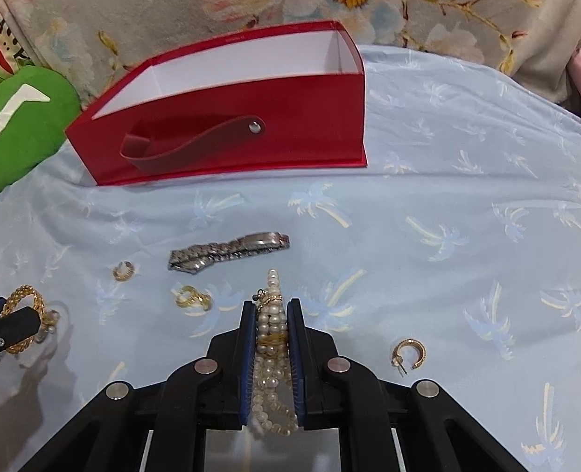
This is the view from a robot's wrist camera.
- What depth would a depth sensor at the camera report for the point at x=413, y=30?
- 0.400 m.
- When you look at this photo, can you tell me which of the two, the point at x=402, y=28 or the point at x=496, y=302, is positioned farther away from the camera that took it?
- The point at x=402, y=28.
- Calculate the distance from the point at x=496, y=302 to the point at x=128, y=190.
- 0.350 m.
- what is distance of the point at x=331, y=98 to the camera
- 0.214 m.
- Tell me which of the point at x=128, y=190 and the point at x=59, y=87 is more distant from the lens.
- The point at x=59, y=87.
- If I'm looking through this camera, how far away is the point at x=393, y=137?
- 0.300 m.
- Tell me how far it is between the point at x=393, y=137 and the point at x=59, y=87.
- 0.716 m.
